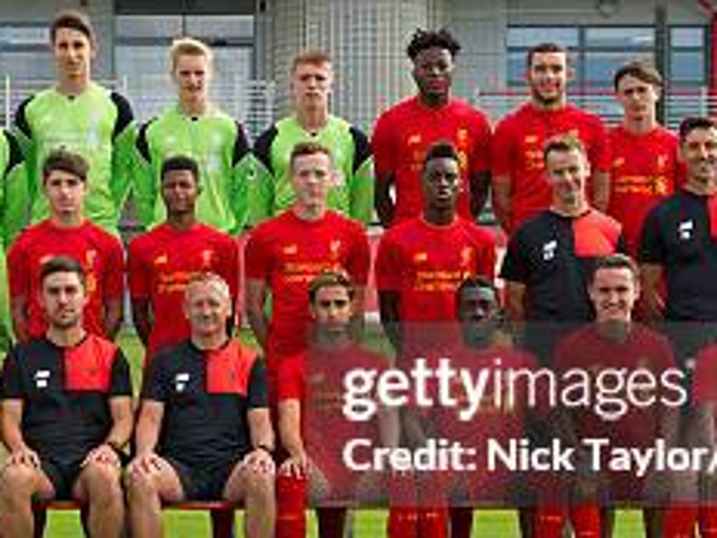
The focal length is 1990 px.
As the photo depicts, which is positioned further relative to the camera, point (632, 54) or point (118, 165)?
point (632, 54)

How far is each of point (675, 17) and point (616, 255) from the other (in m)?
23.5

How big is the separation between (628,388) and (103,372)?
2172mm

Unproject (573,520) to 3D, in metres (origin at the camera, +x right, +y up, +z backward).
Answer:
(0.88, -1.05, -8.46)

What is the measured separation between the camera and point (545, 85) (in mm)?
9192

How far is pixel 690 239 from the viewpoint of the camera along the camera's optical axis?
878 centimetres

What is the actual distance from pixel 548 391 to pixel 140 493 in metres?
1.75

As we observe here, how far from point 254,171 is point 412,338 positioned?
142 centimetres

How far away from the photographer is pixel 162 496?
802 cm

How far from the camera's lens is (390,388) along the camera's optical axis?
8.38 meters

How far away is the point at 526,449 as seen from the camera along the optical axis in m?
8.42

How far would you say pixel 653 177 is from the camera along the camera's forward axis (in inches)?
373

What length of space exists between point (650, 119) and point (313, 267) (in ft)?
6.09

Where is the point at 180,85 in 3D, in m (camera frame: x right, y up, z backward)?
(-0.80, 0.83, -8.97)

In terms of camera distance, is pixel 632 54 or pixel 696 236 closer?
pixel 696 236

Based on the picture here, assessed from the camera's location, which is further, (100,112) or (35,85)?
(35,85)

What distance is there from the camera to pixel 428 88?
358 inches

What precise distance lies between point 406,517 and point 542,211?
148cm

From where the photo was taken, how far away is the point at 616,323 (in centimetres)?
831

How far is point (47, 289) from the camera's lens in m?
8.01

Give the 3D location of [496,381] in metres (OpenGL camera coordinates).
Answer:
(0.56, -0.47, -8.36)
